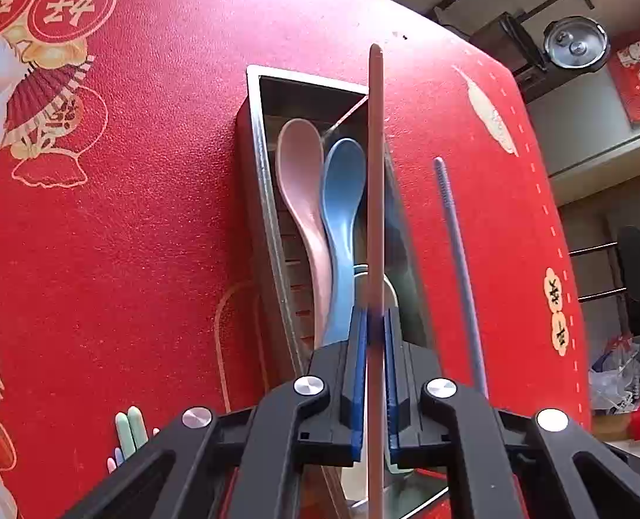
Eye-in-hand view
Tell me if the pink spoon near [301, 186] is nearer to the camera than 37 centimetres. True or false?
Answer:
True.
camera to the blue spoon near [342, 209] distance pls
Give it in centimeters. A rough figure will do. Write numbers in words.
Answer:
Twenty-three centimetres.
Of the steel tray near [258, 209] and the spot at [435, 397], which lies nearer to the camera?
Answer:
The spot at [435, 397].
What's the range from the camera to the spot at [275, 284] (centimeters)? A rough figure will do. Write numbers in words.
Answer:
Seventeen centimetres.
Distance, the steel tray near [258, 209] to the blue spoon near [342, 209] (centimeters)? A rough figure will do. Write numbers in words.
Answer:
Six centimetres.
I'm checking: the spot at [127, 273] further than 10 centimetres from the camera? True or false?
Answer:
True.
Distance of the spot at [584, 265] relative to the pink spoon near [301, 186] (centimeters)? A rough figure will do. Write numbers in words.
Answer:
Two hundred seventy-four centimetres.
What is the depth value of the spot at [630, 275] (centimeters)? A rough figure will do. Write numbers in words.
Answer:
Eighty-one centimetres.
